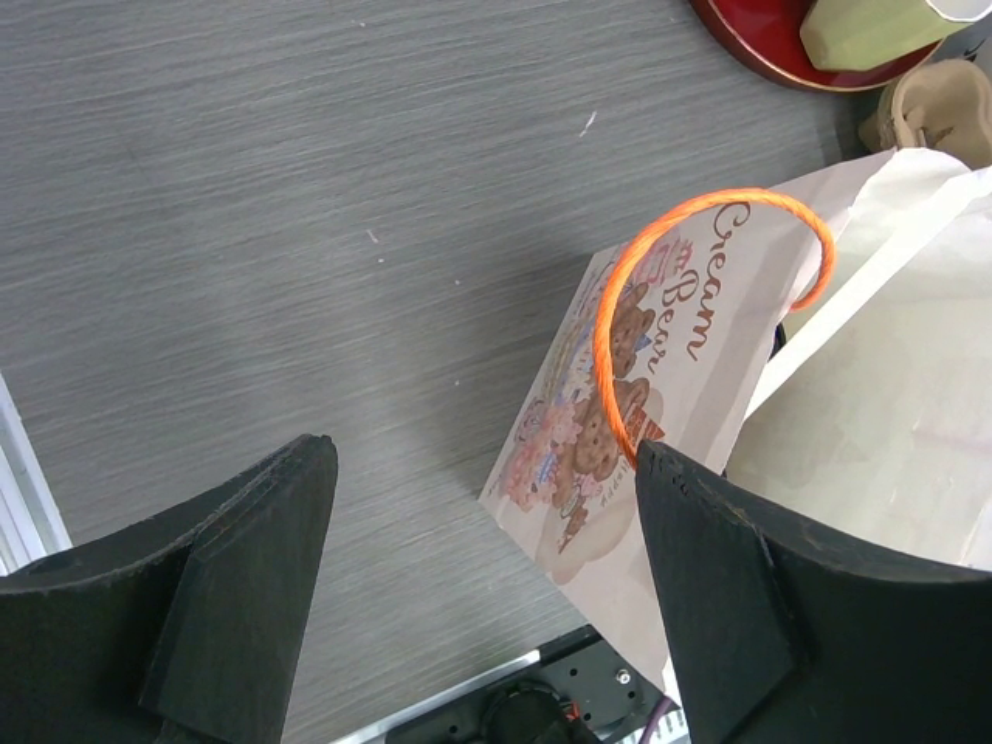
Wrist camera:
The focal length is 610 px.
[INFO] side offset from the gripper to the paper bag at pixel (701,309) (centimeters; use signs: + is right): 10.0
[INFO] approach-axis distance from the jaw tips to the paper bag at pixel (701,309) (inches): 4.9
